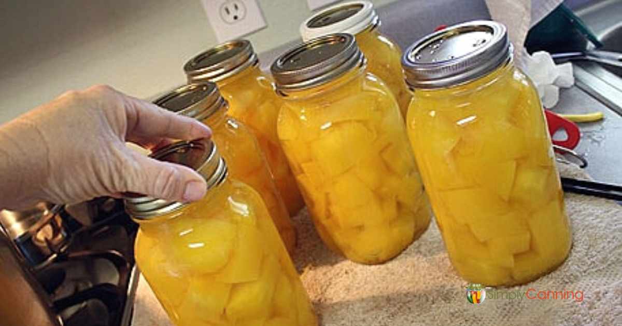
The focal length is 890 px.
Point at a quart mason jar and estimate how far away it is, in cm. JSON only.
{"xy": [485, 155], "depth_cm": 57.9}
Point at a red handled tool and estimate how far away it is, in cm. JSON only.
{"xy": [566, 126], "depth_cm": 73.9}
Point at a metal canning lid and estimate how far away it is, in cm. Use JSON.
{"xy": [456, 54], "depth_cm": 58.4}
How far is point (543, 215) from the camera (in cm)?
60.0
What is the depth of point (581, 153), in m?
0.728
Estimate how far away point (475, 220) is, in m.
0.603
